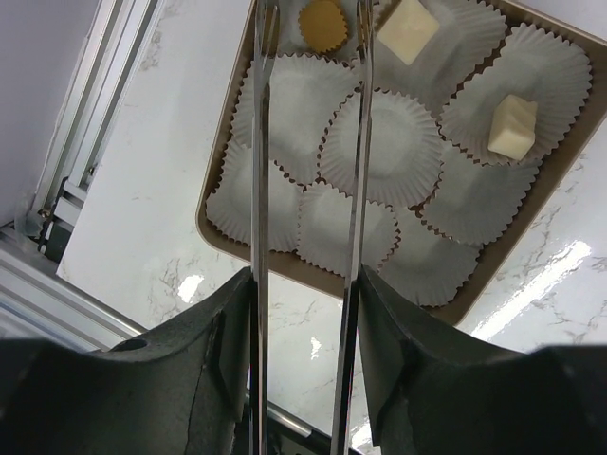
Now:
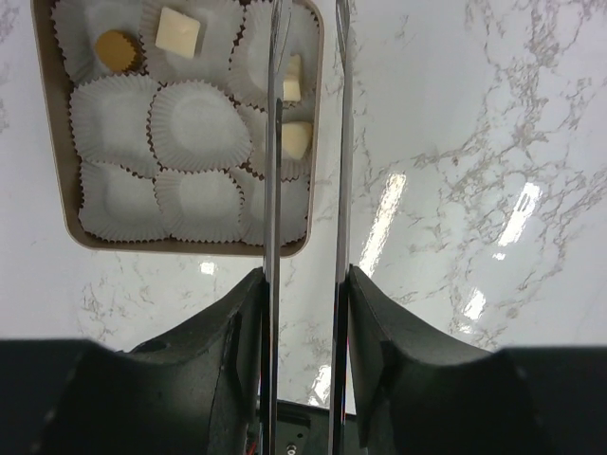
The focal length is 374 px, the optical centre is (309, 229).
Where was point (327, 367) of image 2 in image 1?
hidden
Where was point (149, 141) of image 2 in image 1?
[320, 146]
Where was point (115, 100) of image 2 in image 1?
[297, 82]
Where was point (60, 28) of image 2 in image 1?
out of view
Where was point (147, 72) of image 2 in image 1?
[352, 65]
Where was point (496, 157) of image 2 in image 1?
out of view
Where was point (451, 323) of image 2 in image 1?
hidden
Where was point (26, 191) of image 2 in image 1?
[148, 143]
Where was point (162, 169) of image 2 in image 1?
[319, 180]
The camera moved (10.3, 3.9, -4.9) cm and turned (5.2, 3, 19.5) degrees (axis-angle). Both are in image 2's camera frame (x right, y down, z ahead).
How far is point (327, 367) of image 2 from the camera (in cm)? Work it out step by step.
Match in image 1: hidden, so can't triangulate
Depth ~ 39.6 cm
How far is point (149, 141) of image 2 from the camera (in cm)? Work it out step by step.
Match in image 1: (320, 146)
Lens distortion: small
Corrected for the turn = (320, 146) rotated by (-5.2, -3, -19.5) degrees = (278, 185)
Disparity in x = 278 - 149 = 129 px
Pixels from centre = 278 - 309 = -31 px
Depth = (focal length * move right - pixels from centre * move ahead) / disparity = (374 * 10.3 - (-31) * (-4.9)) / 129 = (3852.2 - 151.9) / 129 = 3700.3 / 129 = 28.7 cm
